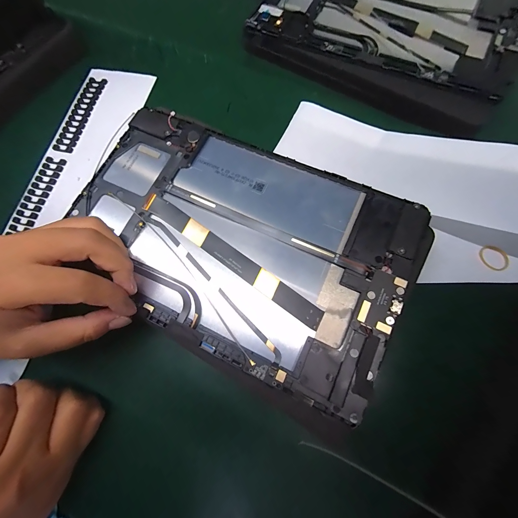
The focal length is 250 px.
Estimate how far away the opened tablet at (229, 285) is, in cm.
17.7
